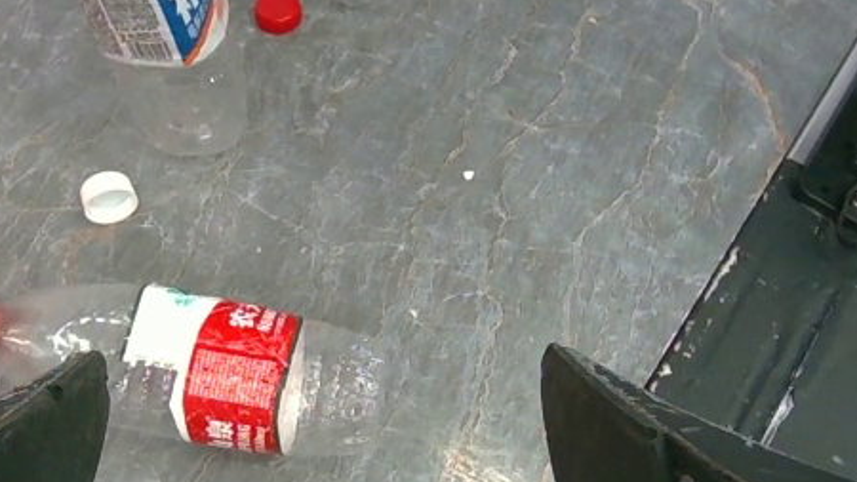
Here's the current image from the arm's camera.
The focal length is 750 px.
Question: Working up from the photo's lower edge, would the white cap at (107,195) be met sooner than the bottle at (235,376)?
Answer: no

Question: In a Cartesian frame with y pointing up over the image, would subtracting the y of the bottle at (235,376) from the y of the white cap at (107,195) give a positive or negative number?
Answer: positive

